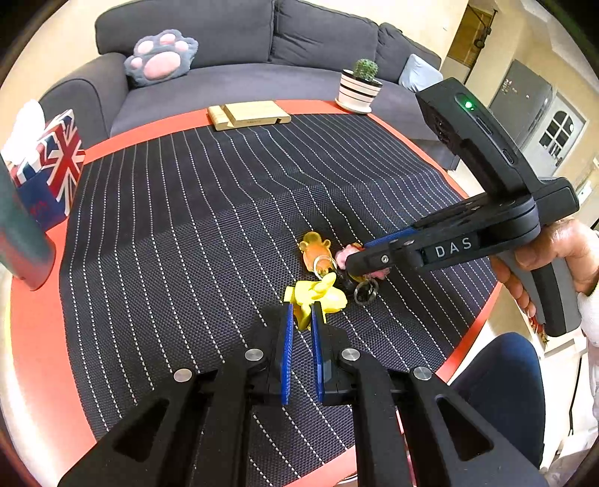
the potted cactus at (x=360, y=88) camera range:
15.0 in.
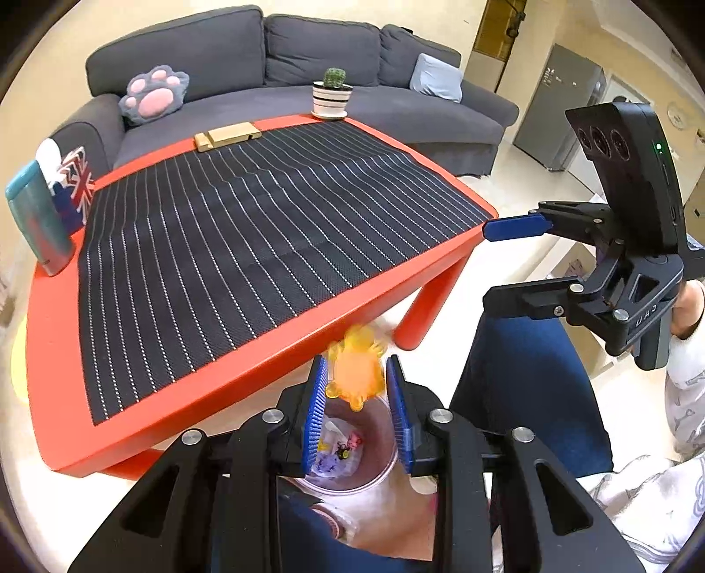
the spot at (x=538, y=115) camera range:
83.9 in.
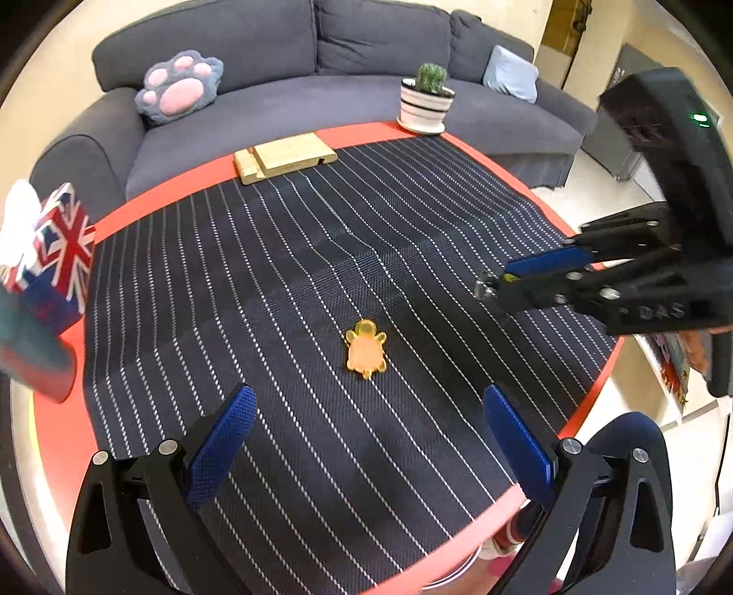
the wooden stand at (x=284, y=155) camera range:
12.2 in.
